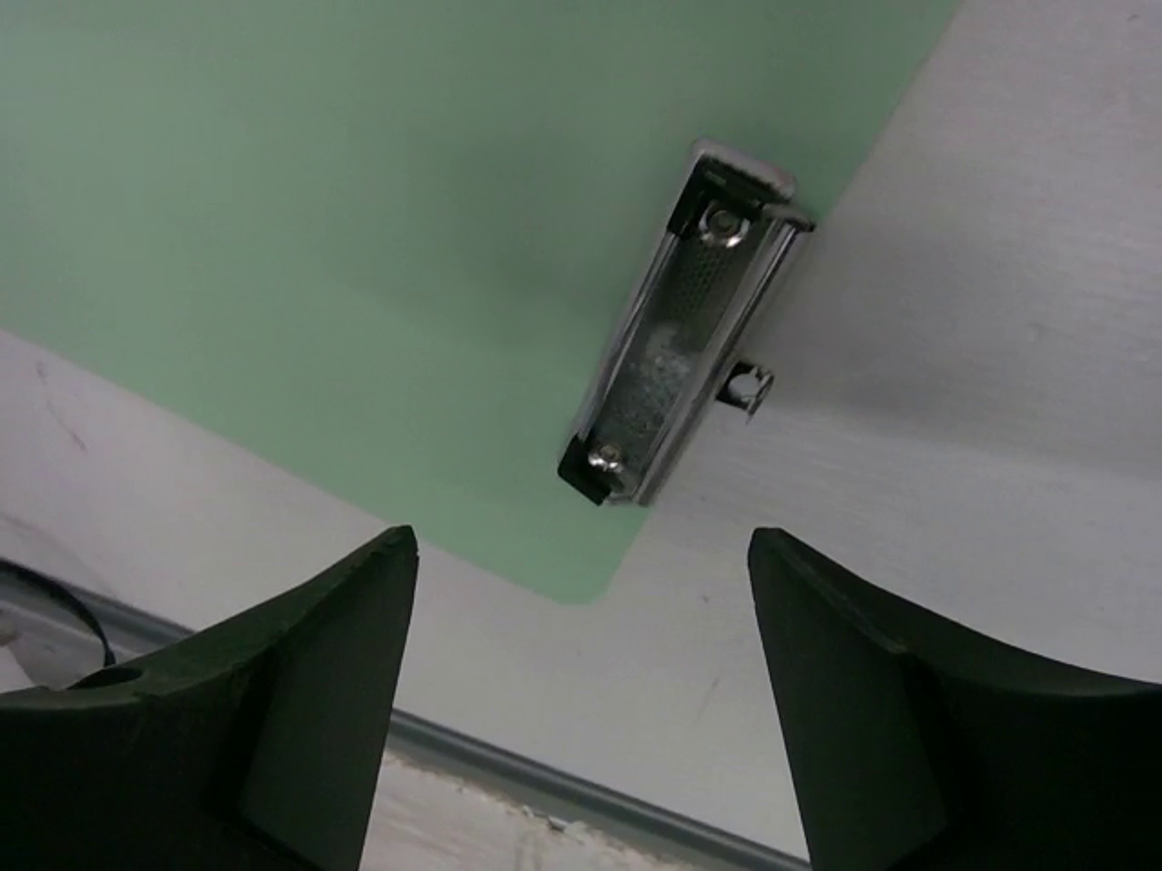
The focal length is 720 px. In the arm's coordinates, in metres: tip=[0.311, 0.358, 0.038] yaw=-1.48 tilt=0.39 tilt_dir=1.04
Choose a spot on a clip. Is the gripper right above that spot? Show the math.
Clip: at (681, 345)
Going straight down, the gripper lands at: (641, 425)
Gap right in the picture: about 0.008 m
Gap up in the picture: about 0.025 m
Picture right, in the arm's axes = (cos(yaw), sin(yaw)) = (cos(-1.48), sin(-1.48)) = (0.091, -0.996)
Picture up, in the arm's axes = (-sin(yaw), cos(yaw)) = (0.996, 0.091)
Move = gap right * picture right + gap up * picture up = 0.008 * (0.091, -0.996) + 0.025 * (0.996, 0.091) = (0.026, -0.006) m
Goal = tip + move = (0.311, 0.358) + (0.026, -0.006) = (0.337, 0.352) m
Distance to move = sqrt(0.026^2 + (-0.006)^2) = 0.027 m
Lined up (within 0.02 m)? 0.027 >= 0.02, so no
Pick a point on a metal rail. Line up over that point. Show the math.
Metal rail: at (545, 772)
Going straight down, the gripper lands at: (641, 425)
Gap right in the picture: about -0.040 m
Gap up in the picture: about -0.203 m
Picture right, in the arm's axes = (cos(yaw), sin(yaw)) = (cos(-1.48), sin(-1.48)) = (0.091, -0.996)
Picture up, in the arm's axes = (-sin(yaw), cos(yaw)) = (0.996, 0.091)
Move = gap right * picture right + gap up * picture up = -0.040 * (0.091, -0.996) + (-0.203) * (0.996, 0.091) = (-0.206, 0.021) m
Goal = tip + move = (0.311, 0.358) + (-0.206, 0.021) = (0.105, 0.379) m
Distance to move = sqrt((-0.206)^2 + 0.021^2) = 0.207 m
Lined up already (within 0.02 m)? 0.207 >= 0.02, so no
